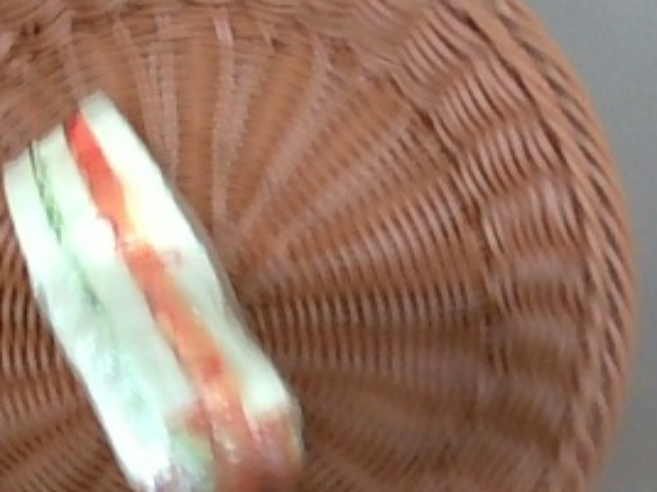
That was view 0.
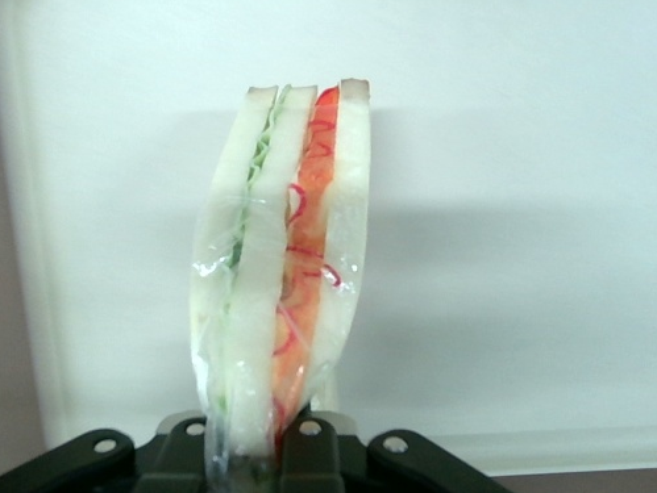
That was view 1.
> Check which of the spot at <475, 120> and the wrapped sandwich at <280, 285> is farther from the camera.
The farther one is the spot at <475, 120>.
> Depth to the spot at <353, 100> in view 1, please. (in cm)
Its depth is about 15.3 cm.
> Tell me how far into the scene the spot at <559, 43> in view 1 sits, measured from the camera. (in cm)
I'd estimate 23.5 cm.
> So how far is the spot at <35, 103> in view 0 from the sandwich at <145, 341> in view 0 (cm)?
~12.7 cm
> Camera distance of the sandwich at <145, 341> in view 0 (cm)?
I'd estimate 25.8 cm.
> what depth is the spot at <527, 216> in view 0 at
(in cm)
33.6 cm.
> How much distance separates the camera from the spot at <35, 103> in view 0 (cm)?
Maybe 34.4 cm.
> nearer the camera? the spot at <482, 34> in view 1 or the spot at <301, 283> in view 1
Going with the spot at <301, 283> in view 1.
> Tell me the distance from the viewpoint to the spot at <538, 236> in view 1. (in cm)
25.6 cm.
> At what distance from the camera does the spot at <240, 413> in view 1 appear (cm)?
That's 11.3 cm.
